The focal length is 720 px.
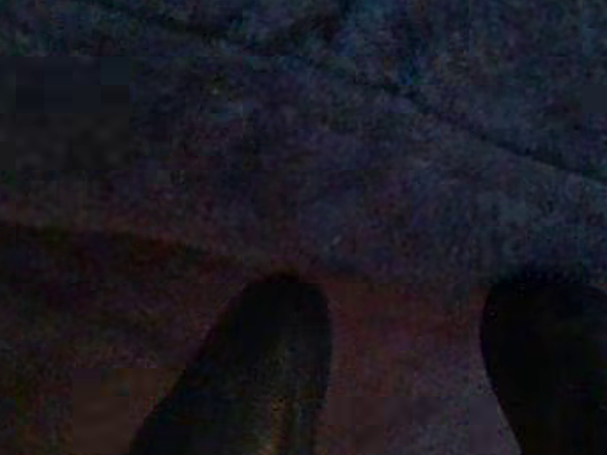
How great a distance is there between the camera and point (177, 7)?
0.069 meters

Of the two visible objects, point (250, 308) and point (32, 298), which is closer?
point (250, 308)

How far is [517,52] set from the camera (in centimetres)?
7.9

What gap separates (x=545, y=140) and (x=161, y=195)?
0.046 metres

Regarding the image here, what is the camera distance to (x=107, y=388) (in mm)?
165

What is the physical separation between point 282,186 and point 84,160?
0.86 inches

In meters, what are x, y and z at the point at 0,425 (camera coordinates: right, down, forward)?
(-0.072, 0.048, 0.176)

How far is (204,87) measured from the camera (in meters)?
0.075

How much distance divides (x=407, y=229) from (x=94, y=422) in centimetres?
11.6

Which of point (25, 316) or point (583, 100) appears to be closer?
point (583, 100)

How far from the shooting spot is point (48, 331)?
0.494ft

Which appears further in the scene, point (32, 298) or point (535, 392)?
point (32, 298)

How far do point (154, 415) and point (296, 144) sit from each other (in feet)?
0.104

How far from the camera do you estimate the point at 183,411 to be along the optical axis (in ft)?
0.228

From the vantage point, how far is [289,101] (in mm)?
76

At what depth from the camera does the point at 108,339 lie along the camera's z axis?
150 millimetres

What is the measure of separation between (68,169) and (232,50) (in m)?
0.023

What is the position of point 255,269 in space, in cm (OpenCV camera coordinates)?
(-0.7, 0.6, 11.0)

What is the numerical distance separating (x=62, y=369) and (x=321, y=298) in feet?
0.299

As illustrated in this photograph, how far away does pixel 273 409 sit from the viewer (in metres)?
0.069

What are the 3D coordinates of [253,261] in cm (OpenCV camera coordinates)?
(-0.6, 0.4, 9.8)
